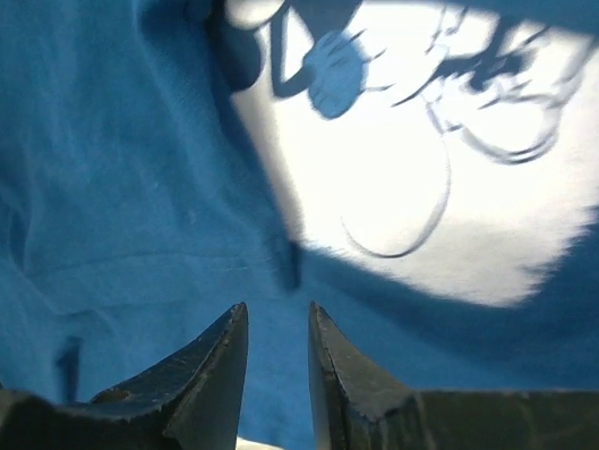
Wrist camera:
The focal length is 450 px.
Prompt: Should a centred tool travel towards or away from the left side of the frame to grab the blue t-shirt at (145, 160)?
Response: Towards

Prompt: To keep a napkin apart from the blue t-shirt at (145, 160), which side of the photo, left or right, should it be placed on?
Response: Right

